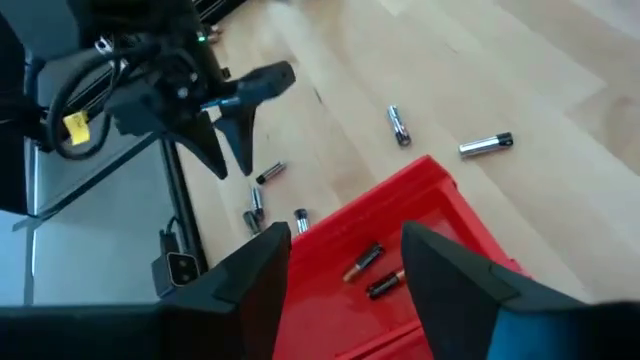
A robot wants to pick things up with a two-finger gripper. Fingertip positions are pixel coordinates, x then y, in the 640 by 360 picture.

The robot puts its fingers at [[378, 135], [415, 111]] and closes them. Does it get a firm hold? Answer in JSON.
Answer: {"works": true}

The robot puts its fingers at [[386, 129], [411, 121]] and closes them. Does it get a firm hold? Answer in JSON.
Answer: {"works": true}

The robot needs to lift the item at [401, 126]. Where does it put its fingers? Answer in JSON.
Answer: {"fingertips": [[384, 131], [414, 122]]}

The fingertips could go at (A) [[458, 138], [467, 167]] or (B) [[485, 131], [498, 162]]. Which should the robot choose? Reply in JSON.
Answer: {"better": "B", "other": "blocked"}

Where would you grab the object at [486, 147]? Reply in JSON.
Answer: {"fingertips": [[479, 134], [489, 162]]}

